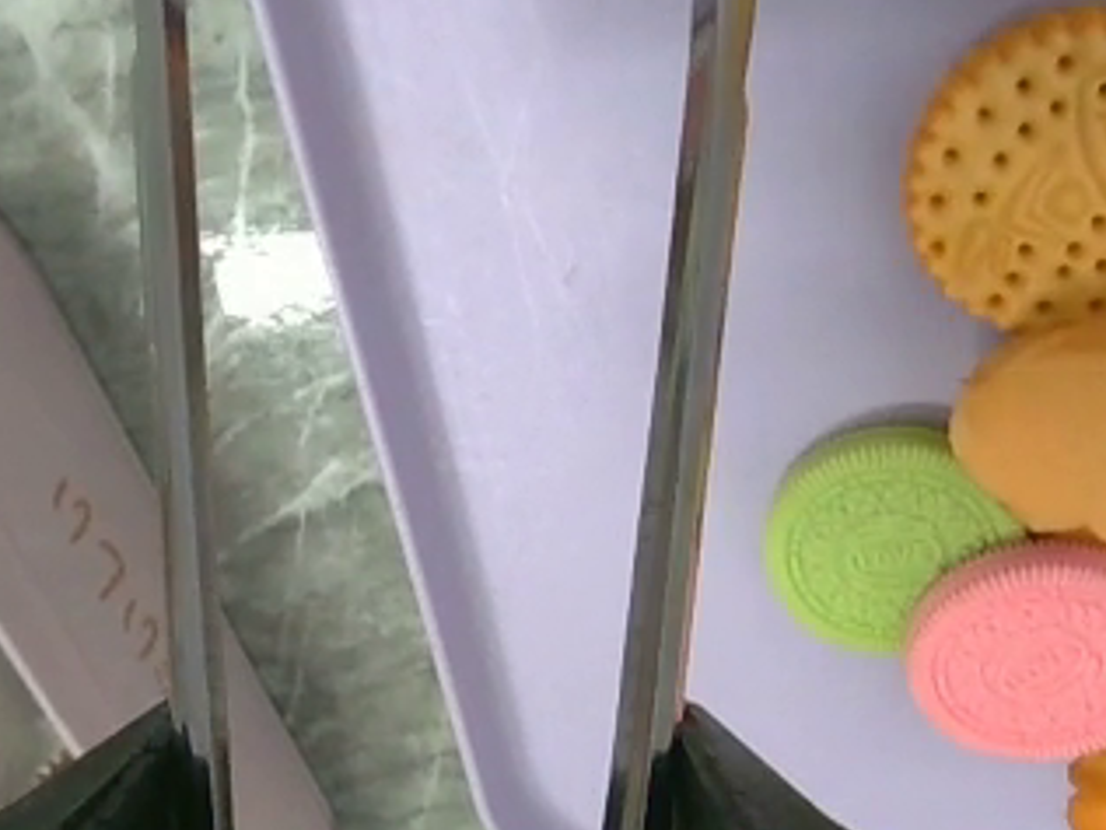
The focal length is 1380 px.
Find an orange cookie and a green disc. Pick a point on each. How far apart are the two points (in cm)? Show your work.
Orange cookie: pixel (1093, 148), depth ≈ 18.7 cm
Green disc: pixel (876, 516), depth ≈ 23.1 cm
Difference in the image plane ≈ 5.2 cm
Depth difference = 23.1 − 18.7 = 4.4 cm
Straight-line distance = √(difference in the image plane² + depth difference²) = √(5.2² + 4.4²) = 6.8 cm
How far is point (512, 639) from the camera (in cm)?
27.5
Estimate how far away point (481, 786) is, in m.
0.284
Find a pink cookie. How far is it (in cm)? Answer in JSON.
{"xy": [1048, 646], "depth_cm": 23.0}
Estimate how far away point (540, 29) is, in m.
0.205
